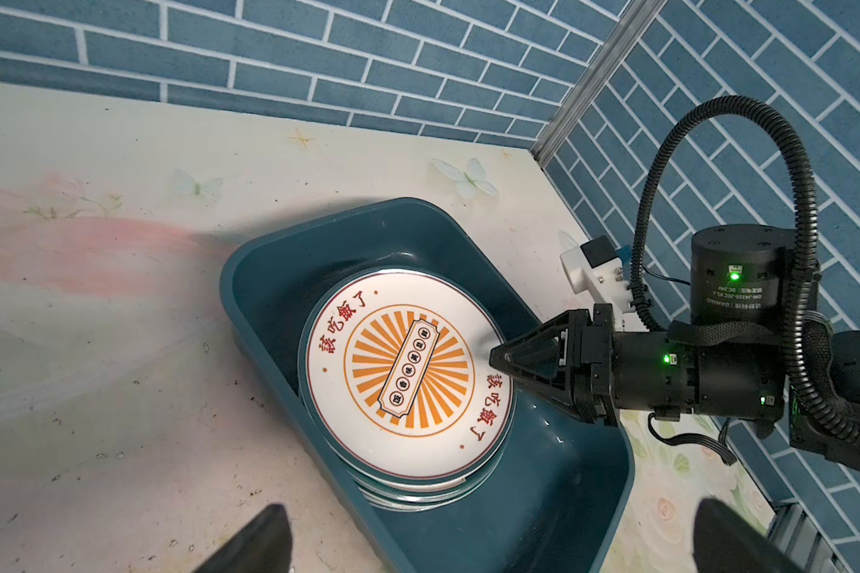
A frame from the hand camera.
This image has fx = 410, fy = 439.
| claw tip to the top plate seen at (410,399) distance (centimetres) | 24.0 |
